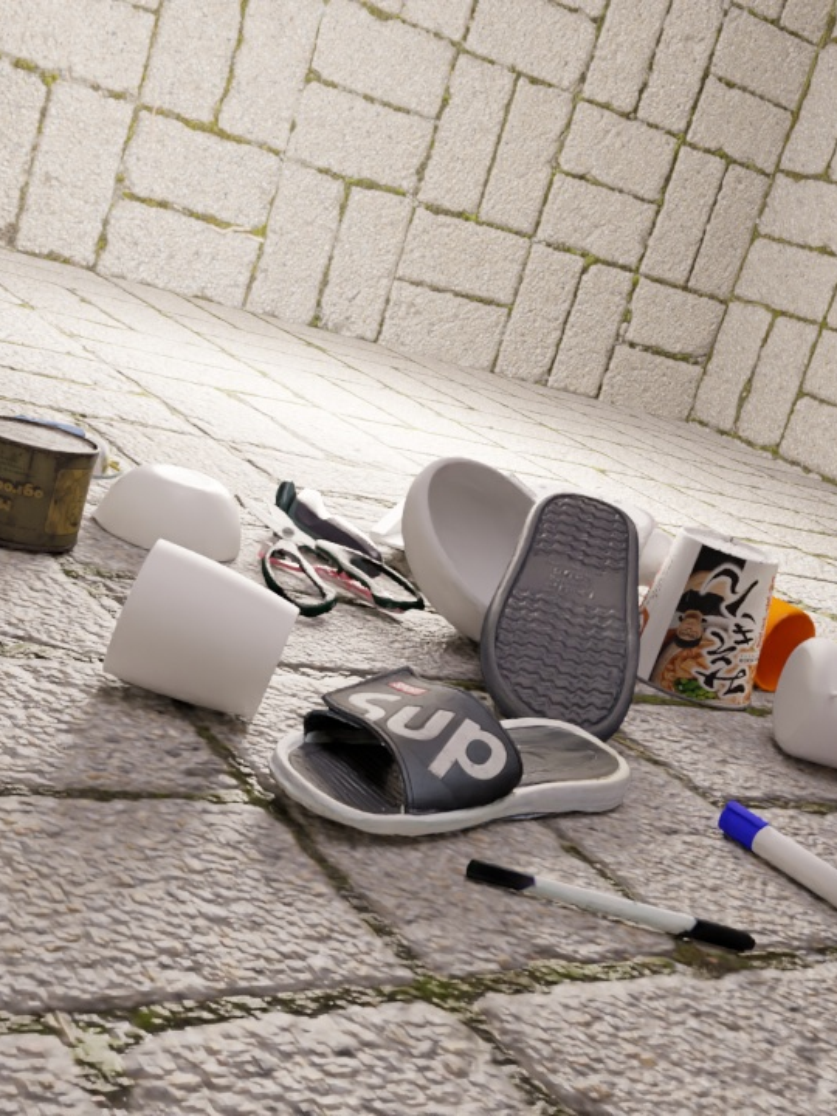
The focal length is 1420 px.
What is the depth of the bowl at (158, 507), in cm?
111.9
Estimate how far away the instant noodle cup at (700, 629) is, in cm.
118.7
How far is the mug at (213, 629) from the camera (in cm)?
81.9
